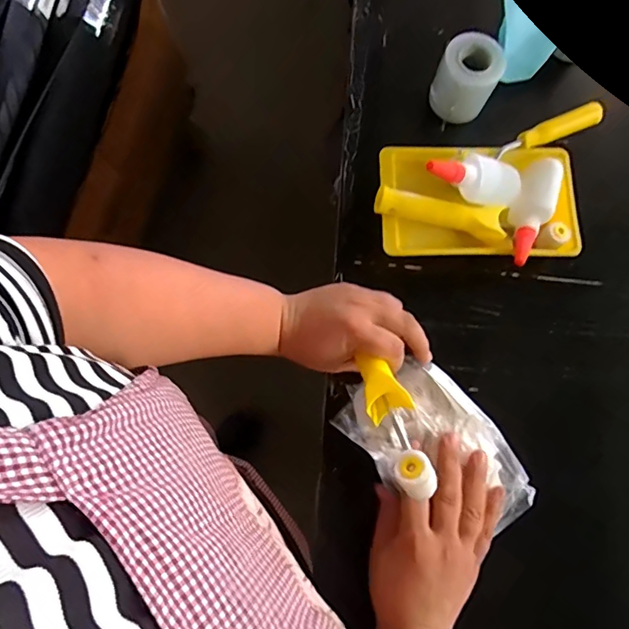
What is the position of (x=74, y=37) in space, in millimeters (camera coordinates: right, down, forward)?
(-395, -454, 796)

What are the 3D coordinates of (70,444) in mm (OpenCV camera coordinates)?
(-99, 53, 196)

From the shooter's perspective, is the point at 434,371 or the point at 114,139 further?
the point at 114,139

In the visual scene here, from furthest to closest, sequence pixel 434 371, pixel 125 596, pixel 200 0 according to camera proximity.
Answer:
pixel 200 0, pixel 434 371, pixel 125 596

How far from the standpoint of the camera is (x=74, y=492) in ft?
0.601

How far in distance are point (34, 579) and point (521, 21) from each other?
586 mm

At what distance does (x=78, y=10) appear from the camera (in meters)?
0.803

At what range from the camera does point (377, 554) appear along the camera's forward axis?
41.5 centimetres

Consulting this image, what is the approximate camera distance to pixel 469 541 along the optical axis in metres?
0.401

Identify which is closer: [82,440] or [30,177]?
[82,440]

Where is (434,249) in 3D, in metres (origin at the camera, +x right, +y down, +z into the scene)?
(0.124, -0.067, 0.502)

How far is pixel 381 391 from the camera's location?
1.271ft

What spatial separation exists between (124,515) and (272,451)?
1.126m

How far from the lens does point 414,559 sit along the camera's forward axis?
1.257ft

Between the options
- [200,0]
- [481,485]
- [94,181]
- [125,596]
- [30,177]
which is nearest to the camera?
[125,596]

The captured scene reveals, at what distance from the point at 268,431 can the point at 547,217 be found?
0.956 meters

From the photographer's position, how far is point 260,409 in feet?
4.199

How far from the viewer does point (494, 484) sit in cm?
43.3

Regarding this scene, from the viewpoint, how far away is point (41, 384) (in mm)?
221

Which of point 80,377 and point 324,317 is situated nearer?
point 80,377

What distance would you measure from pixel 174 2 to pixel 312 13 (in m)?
0.487

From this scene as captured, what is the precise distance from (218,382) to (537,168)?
941mm

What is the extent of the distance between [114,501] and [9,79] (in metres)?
0.802
